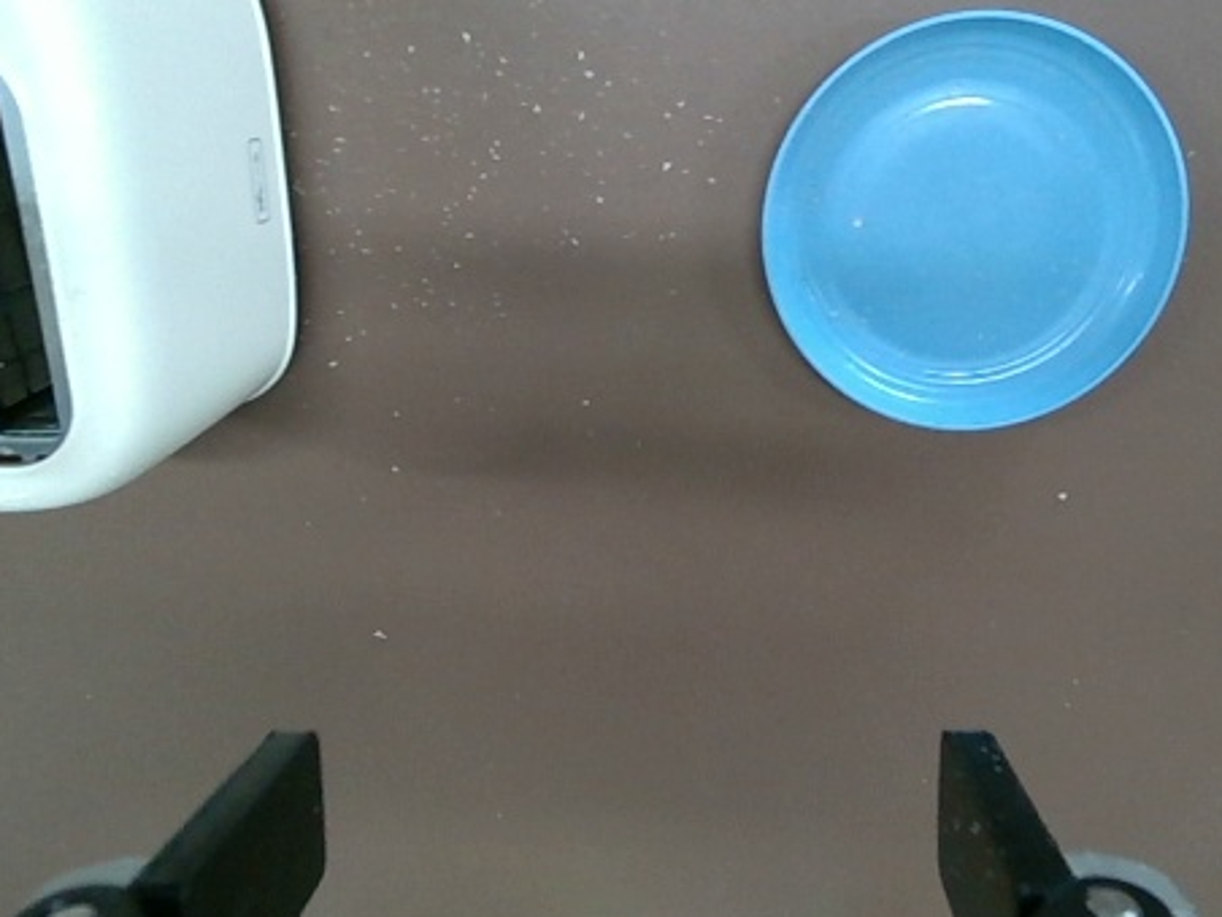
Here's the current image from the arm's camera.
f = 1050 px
Operator: Suppose the planner flips the frame vertically. Which side, left or right, holds the toaster?
Robot: Left
Operator: If a curtain were drawn across the photo starting from the right edge, would the toaster be hidden before the centre is?
Robot: No
Operator: Pushed sideways the short way to the frame's border, which border does the plate at (977,198) hit, right or left?
Robot: Right
